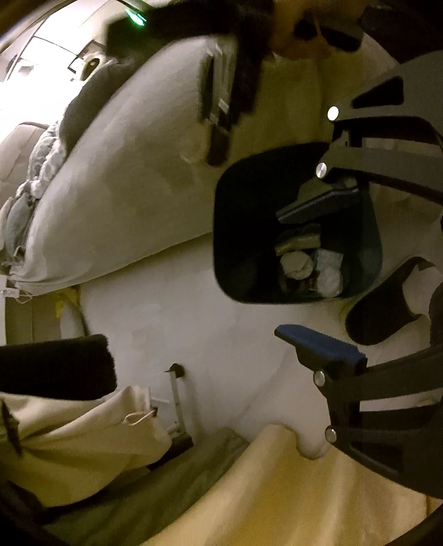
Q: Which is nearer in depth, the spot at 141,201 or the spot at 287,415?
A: spot at 141,201
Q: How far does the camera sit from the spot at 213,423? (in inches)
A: 21.6
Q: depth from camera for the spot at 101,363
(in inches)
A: 14.3
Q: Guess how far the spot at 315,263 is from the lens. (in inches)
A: 18.2
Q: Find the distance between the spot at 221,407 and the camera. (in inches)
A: 21.6
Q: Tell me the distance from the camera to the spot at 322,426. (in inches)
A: 15.8
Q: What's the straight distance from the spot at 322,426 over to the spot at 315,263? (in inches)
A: 17.1
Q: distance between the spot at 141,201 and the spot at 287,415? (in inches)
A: 24.7
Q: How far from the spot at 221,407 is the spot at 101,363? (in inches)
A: 15.0
